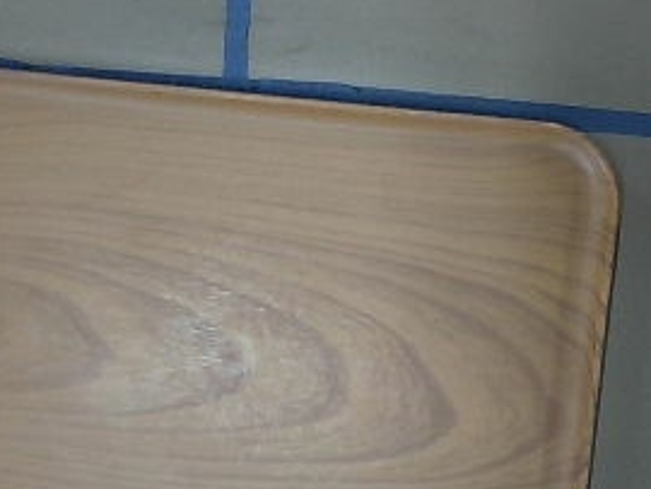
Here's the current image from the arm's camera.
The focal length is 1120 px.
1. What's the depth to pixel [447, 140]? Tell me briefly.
Its depth is about 46.3 centimetres.
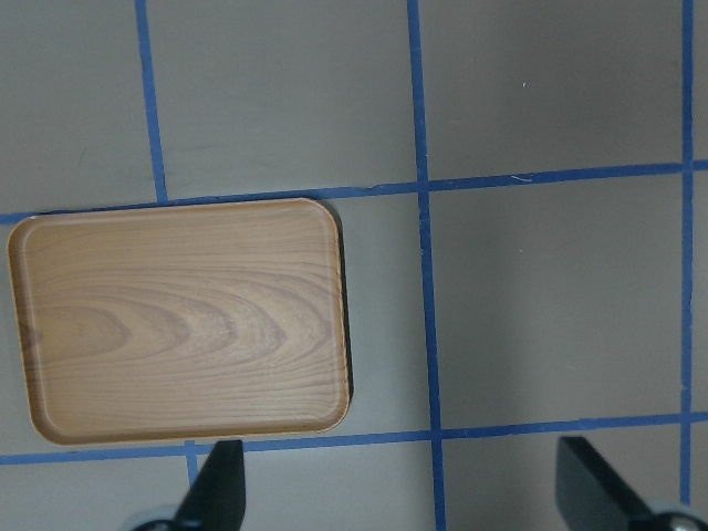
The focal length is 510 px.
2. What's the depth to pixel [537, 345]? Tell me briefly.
Its depth is about 49.2 centimetres.
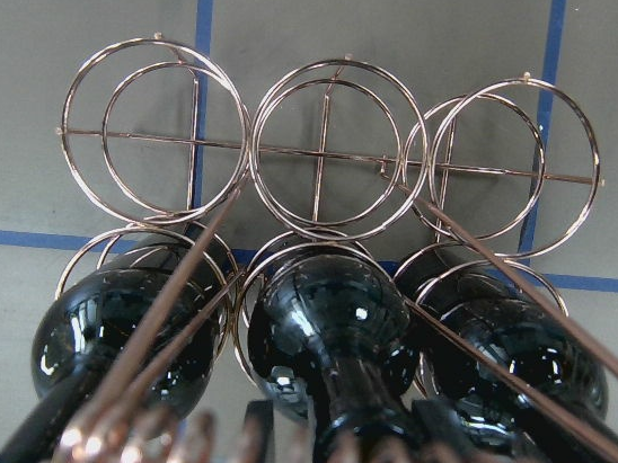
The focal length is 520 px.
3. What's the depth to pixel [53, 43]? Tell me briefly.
Its depth is about 34.6 centimetres.
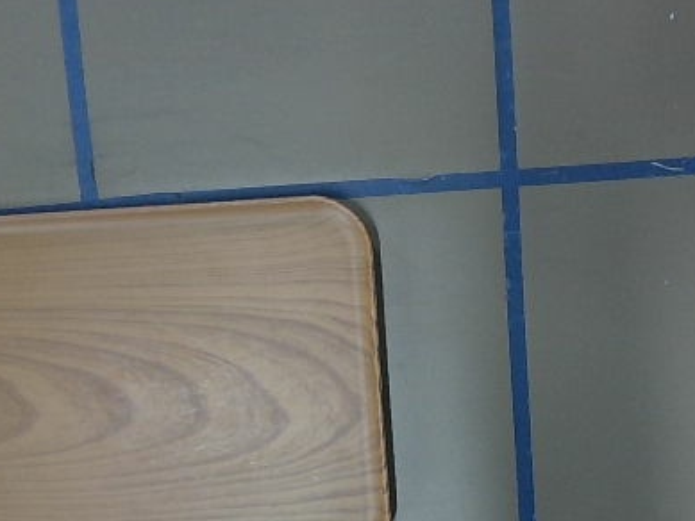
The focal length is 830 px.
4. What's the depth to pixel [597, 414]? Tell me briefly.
Its depth is about 48.0 centimetres.
